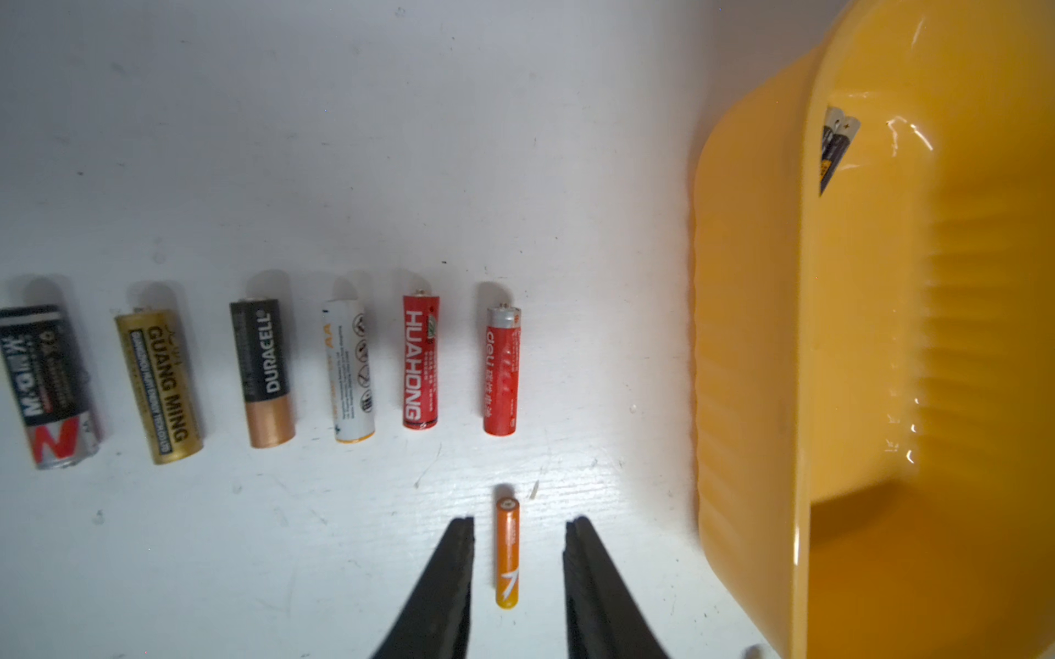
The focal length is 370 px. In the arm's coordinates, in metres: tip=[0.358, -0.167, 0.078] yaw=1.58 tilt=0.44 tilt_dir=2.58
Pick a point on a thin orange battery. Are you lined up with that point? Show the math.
Thin orange battery: at (507, 549)
Spot straight below the gripper: (486, 434)
Offset right in the picture ≈ 0.008 m
Offset up in the picture ≈ -0.045 m
Picture right, in the arm's axes = (cos(yaw), sin(yaw)) = (cos(1.58), sin(1.58)) = (-0.009, 1.000)
Picture up, in the arm's axes = (-sin(yaw), cos(yaw)) = (-1.000, -0.009)
Move = offset right × picture right + offset up × picture up = 0.008 × (-0.009, 1.000) + (-0.045) × (-1.000, -0.009) = (0.045, 0.008) m
Target = tip + move = (0.358, -0.167) + (0.045, 0.008) = (0.403, -0.159) m
Distance to move = √(0.045² + 0.008²) = 0.046 m
Lined up (within 0.02 m)? 0.046 ≥ 0.02, so no
